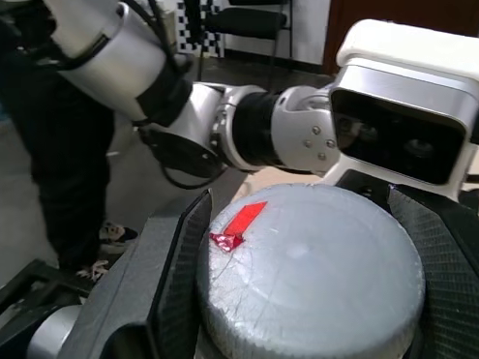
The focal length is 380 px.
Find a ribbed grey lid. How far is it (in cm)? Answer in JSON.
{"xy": [309, 272], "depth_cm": 7.2}
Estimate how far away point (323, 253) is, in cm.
7.5
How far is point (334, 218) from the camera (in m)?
0.082
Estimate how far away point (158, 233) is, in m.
0.074
